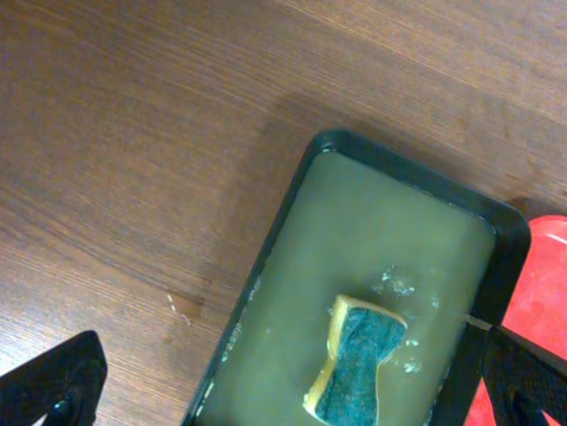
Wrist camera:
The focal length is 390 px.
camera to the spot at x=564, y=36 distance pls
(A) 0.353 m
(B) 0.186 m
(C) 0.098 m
A
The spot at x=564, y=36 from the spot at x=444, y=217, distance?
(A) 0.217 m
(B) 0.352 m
A
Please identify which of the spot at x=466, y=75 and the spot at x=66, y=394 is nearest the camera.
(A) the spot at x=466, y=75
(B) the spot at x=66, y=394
B
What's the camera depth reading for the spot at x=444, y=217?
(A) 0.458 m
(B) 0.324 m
B
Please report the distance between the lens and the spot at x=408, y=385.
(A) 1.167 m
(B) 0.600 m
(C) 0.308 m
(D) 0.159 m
C
